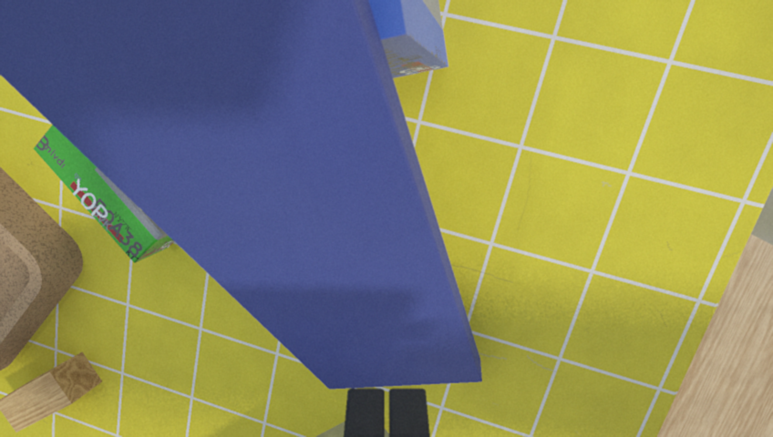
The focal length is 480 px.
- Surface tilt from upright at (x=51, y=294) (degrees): 0
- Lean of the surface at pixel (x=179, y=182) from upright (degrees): 51
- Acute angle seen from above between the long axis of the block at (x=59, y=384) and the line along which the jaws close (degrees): 30
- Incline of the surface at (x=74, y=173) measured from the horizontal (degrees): 0
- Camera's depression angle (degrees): 72
